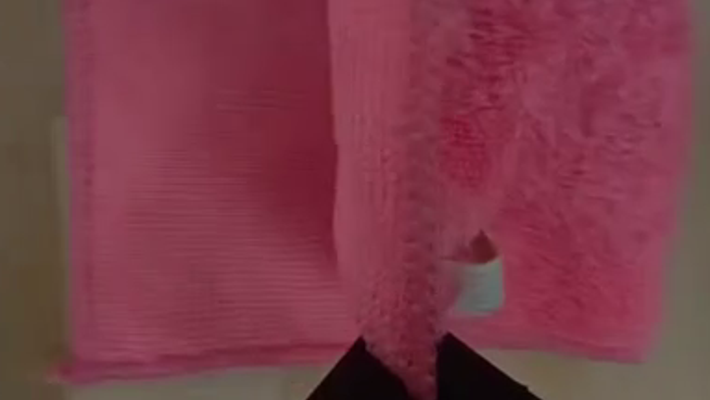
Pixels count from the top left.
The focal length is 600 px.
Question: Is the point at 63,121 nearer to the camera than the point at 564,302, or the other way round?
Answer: the point at 63,121

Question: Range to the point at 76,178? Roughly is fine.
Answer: ~120mm

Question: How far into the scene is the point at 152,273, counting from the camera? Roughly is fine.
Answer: ~125mm

